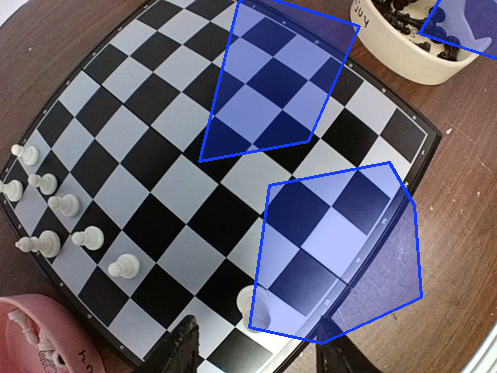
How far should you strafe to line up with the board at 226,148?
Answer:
2.1 centimetres left.
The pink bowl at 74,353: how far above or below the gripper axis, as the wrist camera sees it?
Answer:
6.7 centimetres down.
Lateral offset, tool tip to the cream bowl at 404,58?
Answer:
12.0 centimetres right.
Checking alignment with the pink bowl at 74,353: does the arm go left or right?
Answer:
Left.
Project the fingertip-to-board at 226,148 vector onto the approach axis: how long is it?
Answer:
Around 9.6 centimetres.
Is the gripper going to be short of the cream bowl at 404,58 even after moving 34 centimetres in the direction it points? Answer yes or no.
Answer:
No.
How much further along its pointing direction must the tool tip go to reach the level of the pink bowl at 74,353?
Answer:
Around 0.6 centimetres.
